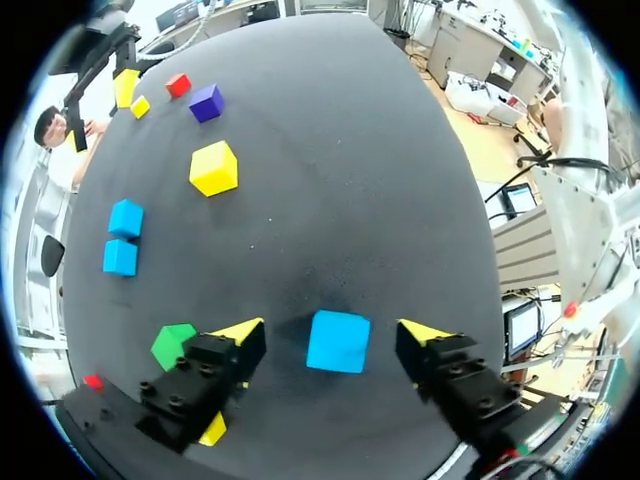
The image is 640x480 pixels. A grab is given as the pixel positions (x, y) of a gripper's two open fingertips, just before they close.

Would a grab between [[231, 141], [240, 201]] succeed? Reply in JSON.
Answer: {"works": true}

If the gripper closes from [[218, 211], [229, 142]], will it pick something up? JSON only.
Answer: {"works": true}

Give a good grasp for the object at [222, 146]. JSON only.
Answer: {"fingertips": [[185, 184], [260, 160]]}

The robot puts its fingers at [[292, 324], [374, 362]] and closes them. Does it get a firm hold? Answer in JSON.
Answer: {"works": true}

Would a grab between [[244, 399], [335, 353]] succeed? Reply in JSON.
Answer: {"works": false, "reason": "finger_hits_object"}

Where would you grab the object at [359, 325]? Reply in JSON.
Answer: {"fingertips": [[296, 329], [378, 340]]}

